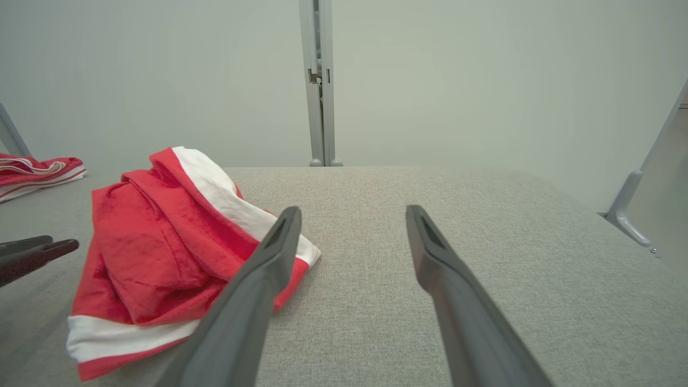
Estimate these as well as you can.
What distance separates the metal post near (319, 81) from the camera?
733 mm

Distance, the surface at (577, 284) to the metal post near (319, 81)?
692 mm

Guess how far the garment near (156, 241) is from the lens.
190 mm

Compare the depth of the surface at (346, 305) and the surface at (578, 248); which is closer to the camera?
The surface at (346, 305)

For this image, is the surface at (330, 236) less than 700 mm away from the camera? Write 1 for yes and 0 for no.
1

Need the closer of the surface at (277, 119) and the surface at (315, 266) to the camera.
The surface at (315, 266)

